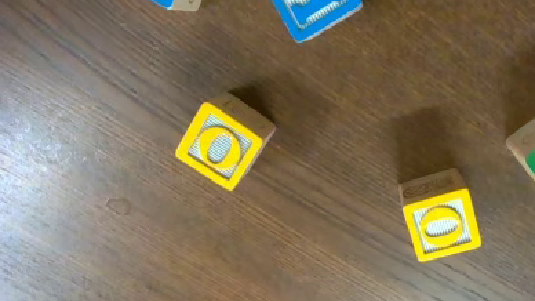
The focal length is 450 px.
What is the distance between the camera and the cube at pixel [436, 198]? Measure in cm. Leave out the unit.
19.9
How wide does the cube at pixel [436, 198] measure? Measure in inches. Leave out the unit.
1.2
